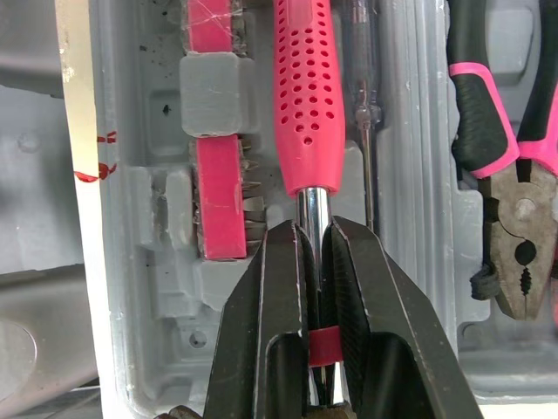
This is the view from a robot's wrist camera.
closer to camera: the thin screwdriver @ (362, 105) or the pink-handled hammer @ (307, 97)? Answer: The pink-handled hammer
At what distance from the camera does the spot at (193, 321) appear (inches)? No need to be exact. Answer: ~5 in
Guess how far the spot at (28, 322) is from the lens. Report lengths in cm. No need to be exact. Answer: ~23 cm
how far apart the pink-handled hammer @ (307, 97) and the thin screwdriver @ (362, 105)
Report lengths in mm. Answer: ~36 mm
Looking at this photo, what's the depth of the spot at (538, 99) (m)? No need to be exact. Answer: ~0.13 m
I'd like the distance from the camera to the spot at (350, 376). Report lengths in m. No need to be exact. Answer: ~0.07 m
